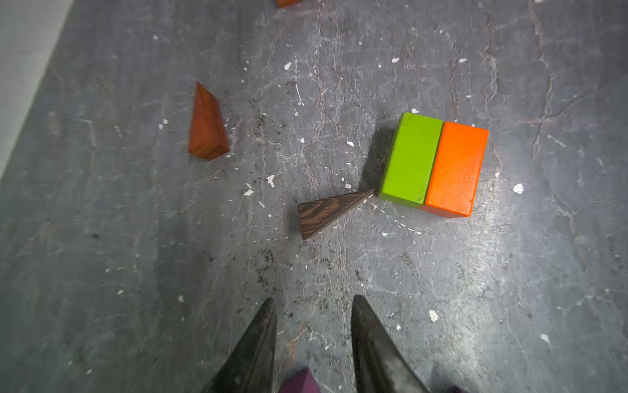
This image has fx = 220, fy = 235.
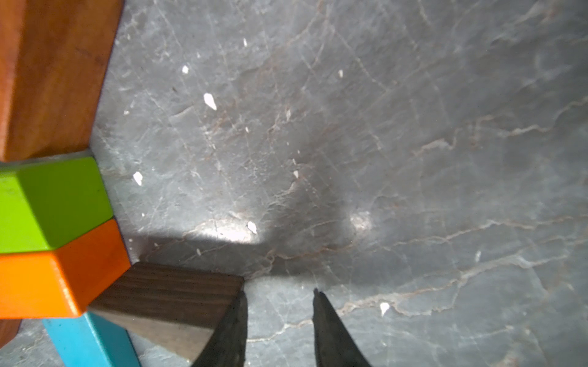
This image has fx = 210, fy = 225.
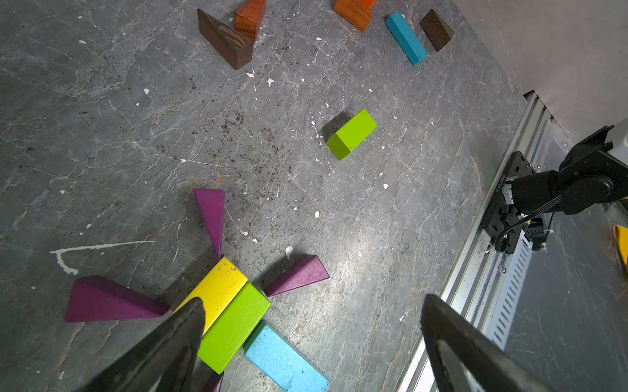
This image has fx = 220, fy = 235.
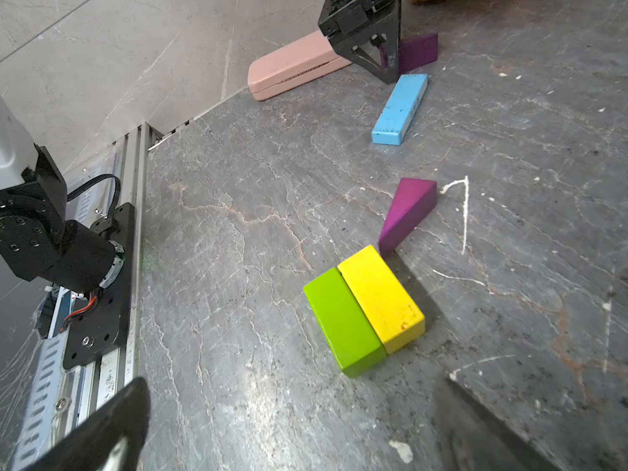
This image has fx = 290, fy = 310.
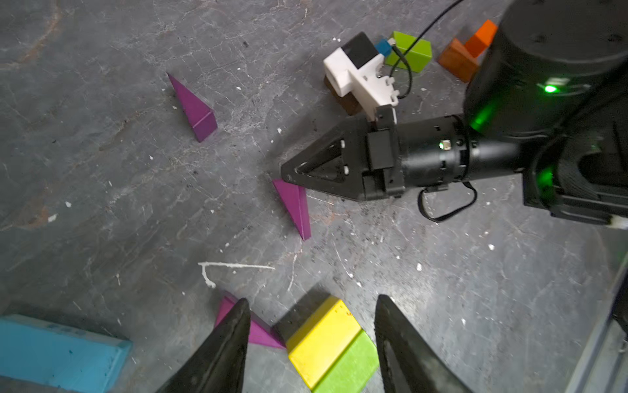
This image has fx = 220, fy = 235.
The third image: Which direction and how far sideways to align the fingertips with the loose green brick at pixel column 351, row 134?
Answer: 1.8 inches right.
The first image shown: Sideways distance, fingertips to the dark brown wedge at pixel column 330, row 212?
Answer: 0.5 inches right.
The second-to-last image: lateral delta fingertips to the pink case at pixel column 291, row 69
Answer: 0.4 inches left.
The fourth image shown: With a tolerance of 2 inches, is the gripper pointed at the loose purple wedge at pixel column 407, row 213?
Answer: No.
